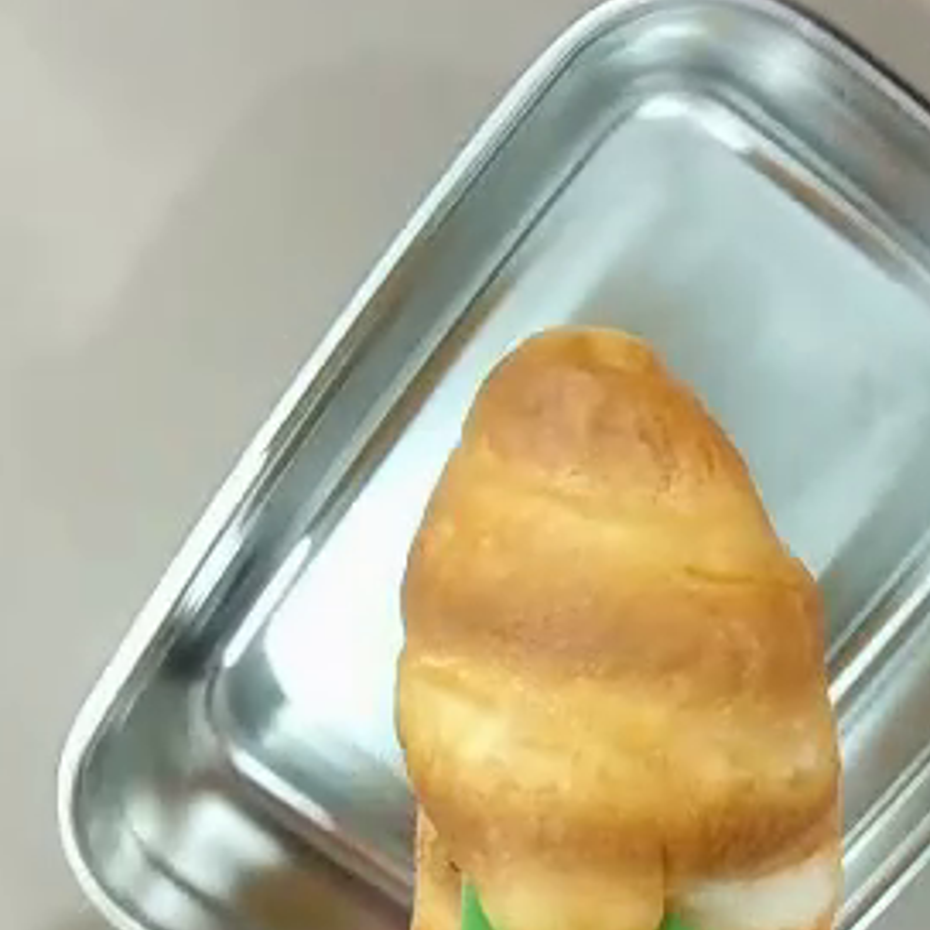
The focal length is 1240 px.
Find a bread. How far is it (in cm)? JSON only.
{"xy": [613, 692], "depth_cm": 12.2}
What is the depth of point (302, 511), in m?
0.232
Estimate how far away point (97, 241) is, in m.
0.225
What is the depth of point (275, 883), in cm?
23.6
